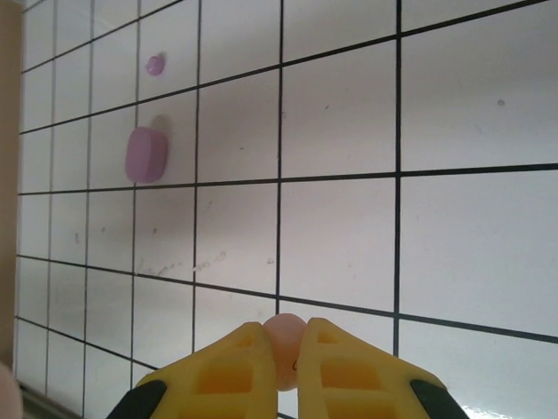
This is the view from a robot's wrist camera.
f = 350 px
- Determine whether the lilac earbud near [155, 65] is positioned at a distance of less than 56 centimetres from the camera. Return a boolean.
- True
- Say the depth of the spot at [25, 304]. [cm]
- 55.0 centimetres.
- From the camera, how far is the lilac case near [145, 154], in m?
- 0.362 metres.
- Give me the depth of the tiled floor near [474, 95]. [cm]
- 22.5 centimetres.
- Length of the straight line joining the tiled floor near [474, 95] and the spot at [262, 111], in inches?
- 6.6 inches.
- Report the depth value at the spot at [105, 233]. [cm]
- 43.7 centimetres.
